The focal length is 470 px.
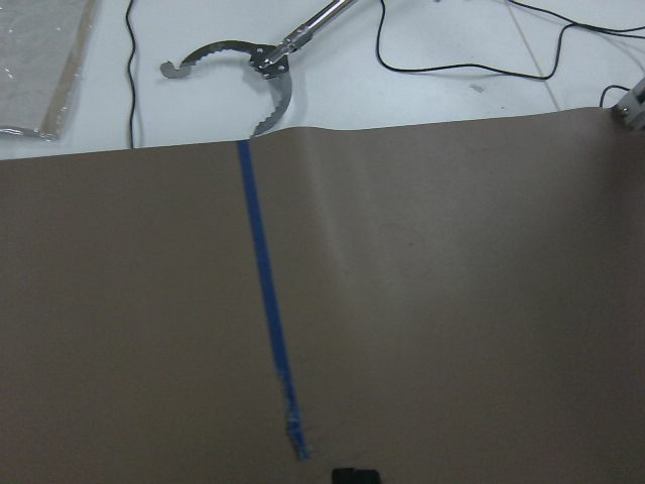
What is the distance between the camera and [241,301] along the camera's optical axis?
34.6cm

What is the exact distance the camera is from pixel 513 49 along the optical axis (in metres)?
0.634

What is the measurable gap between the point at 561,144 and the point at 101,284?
0.415m

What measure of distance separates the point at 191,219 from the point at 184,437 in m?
0.159

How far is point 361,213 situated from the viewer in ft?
1.269

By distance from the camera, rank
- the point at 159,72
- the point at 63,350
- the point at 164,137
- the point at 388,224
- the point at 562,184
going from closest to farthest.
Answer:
1. the point at 63,350
2. the point at 388,224
3. the point at 562,184
4. the point at 164,137
5. the point at 159,72

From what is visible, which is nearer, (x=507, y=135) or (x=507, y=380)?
(x=507, y=380)

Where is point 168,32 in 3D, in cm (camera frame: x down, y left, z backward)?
(-26.4, 19.2, -58.3)

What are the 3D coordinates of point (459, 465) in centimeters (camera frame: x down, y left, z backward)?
(14.9, -9.2, -31.6)

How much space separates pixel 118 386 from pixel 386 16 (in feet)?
1.850

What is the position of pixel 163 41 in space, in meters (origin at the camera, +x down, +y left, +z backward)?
(-0.249, 0.196, -0.576)

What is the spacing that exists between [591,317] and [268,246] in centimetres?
26.1

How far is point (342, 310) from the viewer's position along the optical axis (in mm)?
352

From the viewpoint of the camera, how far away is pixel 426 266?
1.225 feet

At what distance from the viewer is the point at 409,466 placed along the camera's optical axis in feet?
1.026

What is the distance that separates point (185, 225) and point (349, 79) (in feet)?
1.053

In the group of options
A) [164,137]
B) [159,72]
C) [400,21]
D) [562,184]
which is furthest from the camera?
[400,21]

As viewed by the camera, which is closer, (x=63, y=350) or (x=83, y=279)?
(x=63, y=350)

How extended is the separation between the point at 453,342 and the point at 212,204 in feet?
0.707

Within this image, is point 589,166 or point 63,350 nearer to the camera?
point 63,350

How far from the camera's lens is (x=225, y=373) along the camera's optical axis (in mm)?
325

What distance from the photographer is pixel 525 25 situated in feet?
2.156

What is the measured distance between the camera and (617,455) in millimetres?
328
